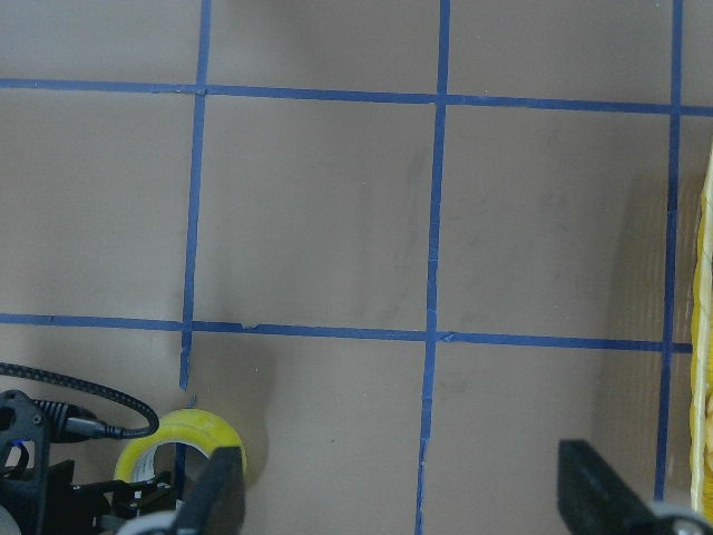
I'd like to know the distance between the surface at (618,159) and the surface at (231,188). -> approx. 0.386 m
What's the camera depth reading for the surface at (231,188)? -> approx. 0.515 m
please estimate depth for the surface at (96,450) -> approx. 0.509 m
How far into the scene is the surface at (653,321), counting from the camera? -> approx. 0.510 m
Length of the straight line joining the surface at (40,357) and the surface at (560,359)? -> approx. 0.515 m
